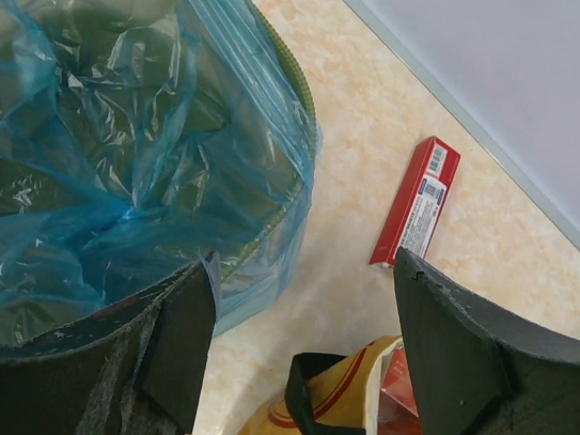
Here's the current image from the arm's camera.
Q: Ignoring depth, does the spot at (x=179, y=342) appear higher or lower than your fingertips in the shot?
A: In the shot, the spot at (x=179, y=342) appears lower than the fingertips.
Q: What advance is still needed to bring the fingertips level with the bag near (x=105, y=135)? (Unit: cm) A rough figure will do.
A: 12 centimetres or so.
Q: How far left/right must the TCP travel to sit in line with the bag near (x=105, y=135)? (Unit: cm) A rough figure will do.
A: Best guess: 13 centimetres left.
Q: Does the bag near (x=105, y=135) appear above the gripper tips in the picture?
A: Yes.
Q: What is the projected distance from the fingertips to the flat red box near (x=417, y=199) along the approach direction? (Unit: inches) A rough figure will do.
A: Approximately 10 inches.
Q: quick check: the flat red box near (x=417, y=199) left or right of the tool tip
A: From what I can see, right.
